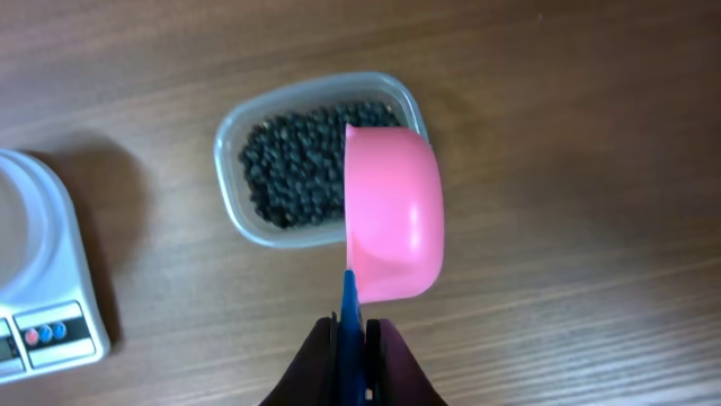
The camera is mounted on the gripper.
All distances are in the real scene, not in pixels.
Distance from pixel <131, 231> to pixel <666, 351>? Use a full sentence. Between pixel <666, 351> and pixel <131, 231>, the distance is 52.0 cm.
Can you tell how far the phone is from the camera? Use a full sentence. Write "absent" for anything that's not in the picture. absent
What is the direct line distance between pixel <265, 193> and pixel <125, 372>? Use a full sentence. Pixel <125, 372> lies at a distance from pixel <265, 193> of about 24.1 cm.
Point to the pink plastic scoop. Write "absent" for anything that's not in the picture. <391, 214>
